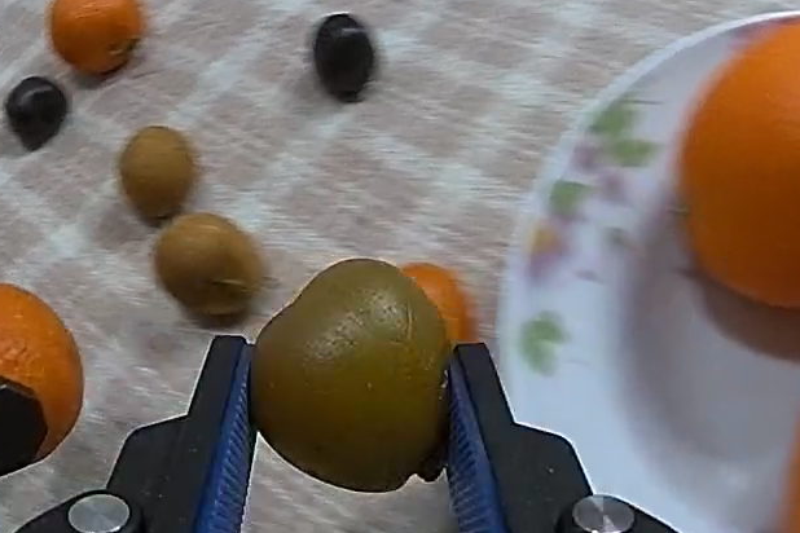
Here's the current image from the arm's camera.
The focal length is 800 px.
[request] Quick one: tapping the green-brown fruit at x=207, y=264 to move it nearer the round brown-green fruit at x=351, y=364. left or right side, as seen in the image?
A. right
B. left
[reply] B
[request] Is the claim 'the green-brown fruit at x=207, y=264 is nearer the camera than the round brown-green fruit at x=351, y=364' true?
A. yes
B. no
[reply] B
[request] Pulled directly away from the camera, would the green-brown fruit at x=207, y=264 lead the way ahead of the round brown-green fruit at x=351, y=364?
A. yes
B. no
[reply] A
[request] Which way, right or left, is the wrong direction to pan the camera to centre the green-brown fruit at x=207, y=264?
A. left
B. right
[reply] B
